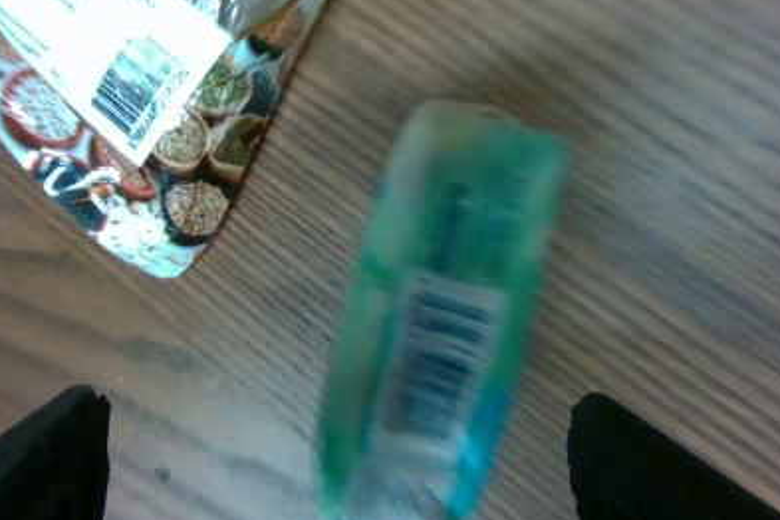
farthest of the white label at (98, 22) and the barcode label at (443, 356):
The white label
the barcode label at (443, 356) long side:
3 centimeters
